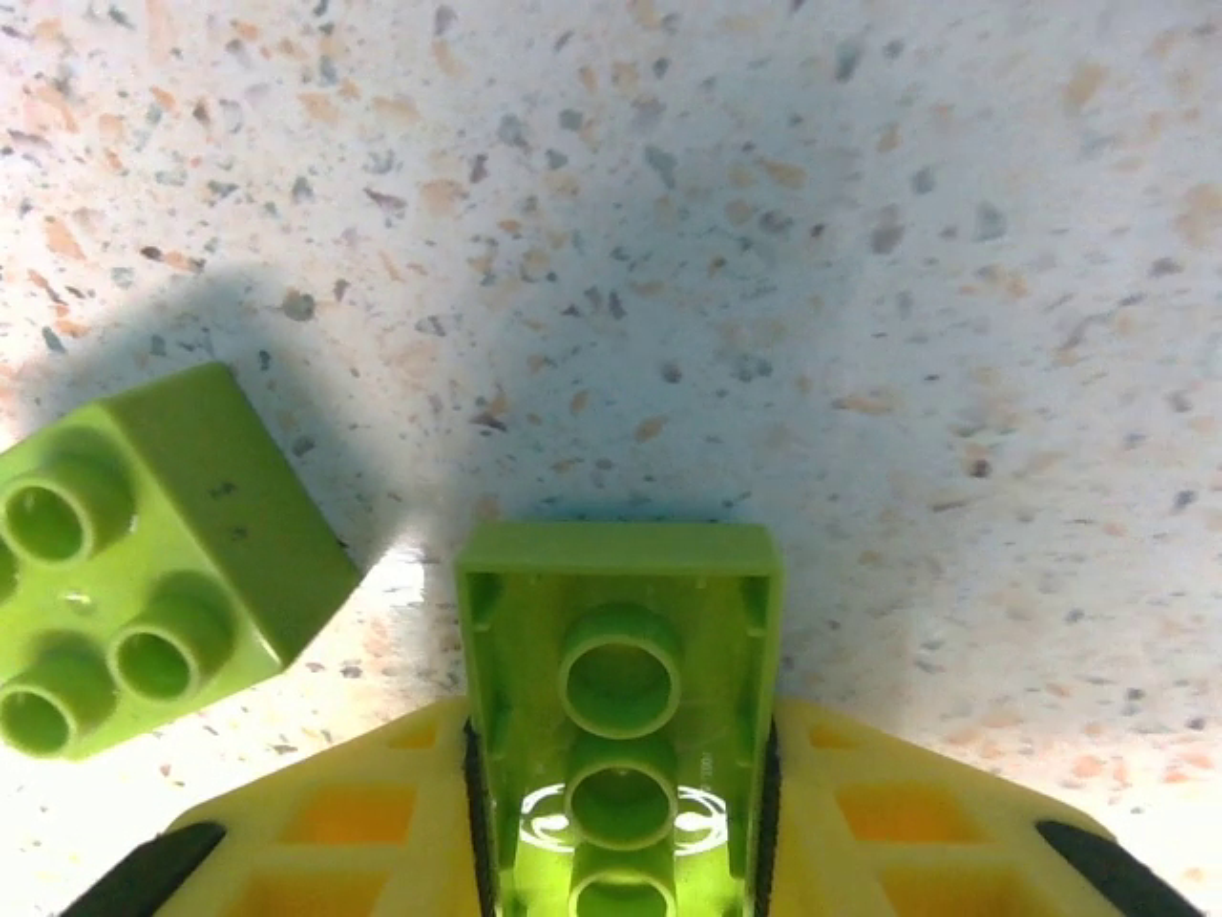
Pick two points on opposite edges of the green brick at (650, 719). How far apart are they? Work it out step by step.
Actual span ≈ 3.1 cm
Edge pixels: (474, 719), (770, 719)
Apparent span = 770 − 474 = 296 px
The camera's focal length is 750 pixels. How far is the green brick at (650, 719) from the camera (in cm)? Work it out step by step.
Distance from the camera = focal length × actual span ÷ apparent span = 750 × 3.1 ÷ 296 = 7.9 cm
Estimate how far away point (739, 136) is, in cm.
7.3
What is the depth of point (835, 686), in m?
0.091
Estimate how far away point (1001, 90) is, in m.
0.069
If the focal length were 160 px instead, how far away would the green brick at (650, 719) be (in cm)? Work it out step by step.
Distance from the camera = focal length × actual span ÷ apparent span = 160 × 3.1 ÷ 296 = 1.7 cm
